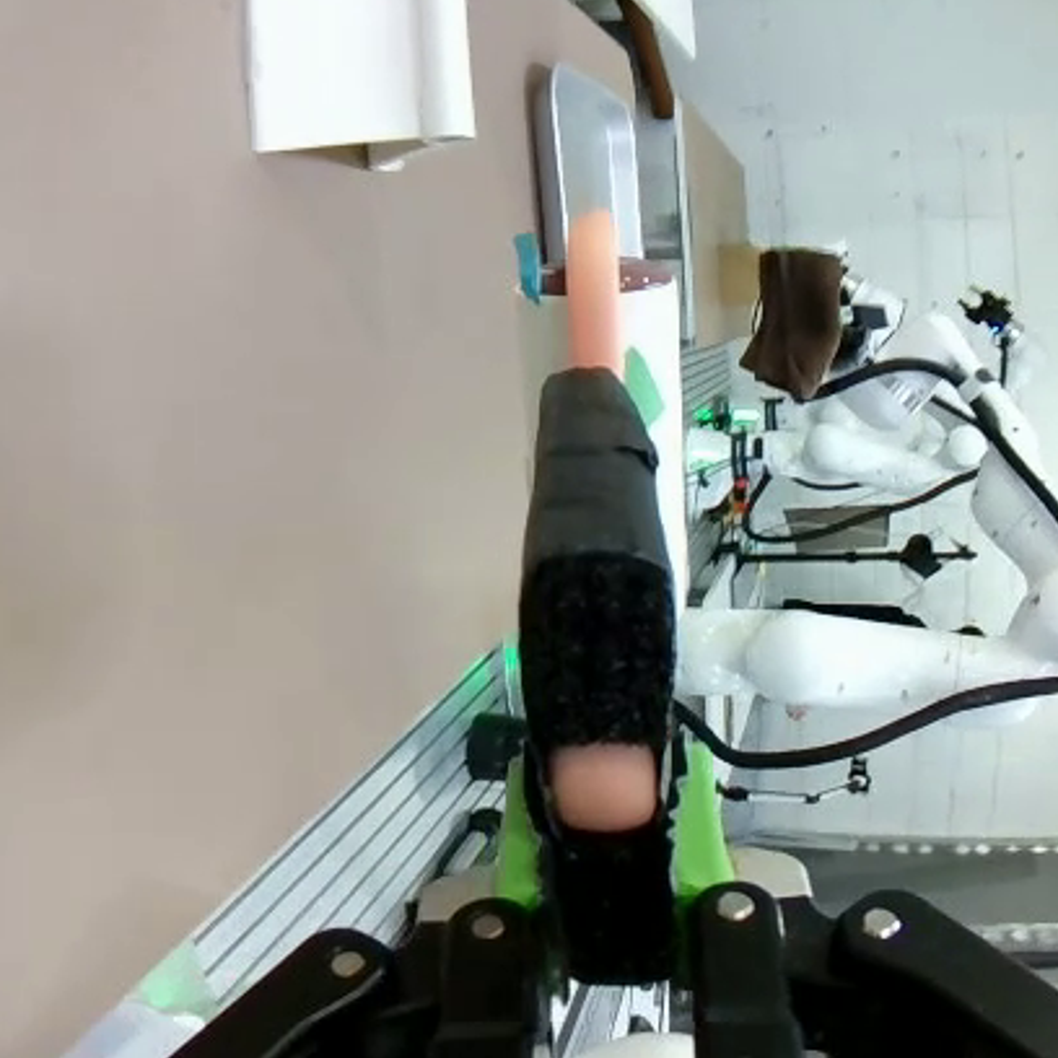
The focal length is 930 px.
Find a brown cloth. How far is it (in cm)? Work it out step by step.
Location: (794, 340)
Opposite edges: (762, 316), (841, 332)
Size in pixels = √((841 - 762)² + (332 - 316)²) = 81 px
Real size ≈ 8.3 cm
Depth = focal length · real size / size in pixels = 930 · 8.3 / 81 = 95.3 cm
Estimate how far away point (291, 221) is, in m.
0.453
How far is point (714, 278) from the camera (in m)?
2.616
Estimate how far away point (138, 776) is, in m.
0.360
